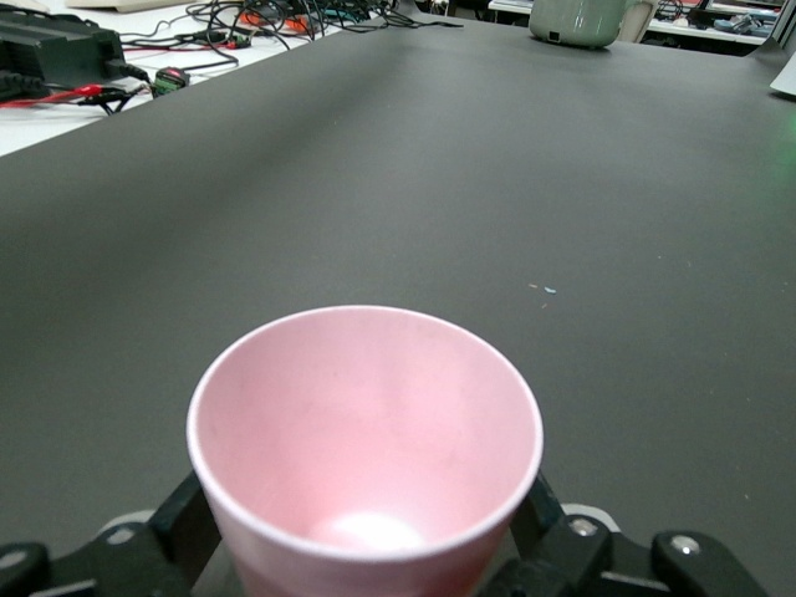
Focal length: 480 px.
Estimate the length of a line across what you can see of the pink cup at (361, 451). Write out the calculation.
Physical size ~ 7.5 cm
Opposite edges: (189, 451), (541, 451)
Size in the image = 541 - 189 = 352 px
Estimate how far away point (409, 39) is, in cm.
109.6
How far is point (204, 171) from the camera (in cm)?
39.7
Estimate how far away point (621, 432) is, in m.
0.211
